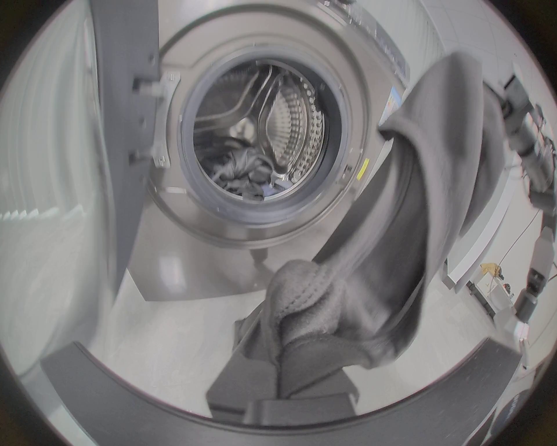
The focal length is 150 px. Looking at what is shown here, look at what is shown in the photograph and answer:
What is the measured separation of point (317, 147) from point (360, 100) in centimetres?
15.1

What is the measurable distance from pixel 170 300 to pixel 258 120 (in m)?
0.616

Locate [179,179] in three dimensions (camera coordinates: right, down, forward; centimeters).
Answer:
(-15.8, -6.8, 21.0)

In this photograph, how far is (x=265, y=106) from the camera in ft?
1.387

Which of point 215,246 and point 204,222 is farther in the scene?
point 215,246

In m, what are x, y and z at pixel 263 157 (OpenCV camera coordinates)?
(-0.039, -0.169, 0.375)

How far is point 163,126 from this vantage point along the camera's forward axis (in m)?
0.154

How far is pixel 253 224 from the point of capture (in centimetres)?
32.0

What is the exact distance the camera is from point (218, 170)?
13.22 inches

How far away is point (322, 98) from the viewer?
0.250 meters

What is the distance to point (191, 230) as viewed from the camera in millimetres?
263

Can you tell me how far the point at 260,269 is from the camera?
0.422m

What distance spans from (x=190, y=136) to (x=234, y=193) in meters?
0.181

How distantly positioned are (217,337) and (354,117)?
649mm

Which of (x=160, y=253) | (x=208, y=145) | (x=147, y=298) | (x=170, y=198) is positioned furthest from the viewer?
(x=208, y=145)

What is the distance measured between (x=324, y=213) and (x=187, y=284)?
0.412 meters

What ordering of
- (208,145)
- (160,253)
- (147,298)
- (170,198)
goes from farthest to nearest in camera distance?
(208,145) → (147,298) → (160,253) → (170,198)

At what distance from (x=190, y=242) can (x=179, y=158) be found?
0.161m

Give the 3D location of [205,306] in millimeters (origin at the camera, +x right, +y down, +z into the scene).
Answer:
(-227, 263, 405)

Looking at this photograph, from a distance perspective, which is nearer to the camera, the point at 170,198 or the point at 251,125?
the point at 170,198

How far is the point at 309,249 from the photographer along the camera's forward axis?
0.471 metres

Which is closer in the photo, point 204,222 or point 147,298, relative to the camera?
point 204,222

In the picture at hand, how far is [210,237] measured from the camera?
11.51 inches
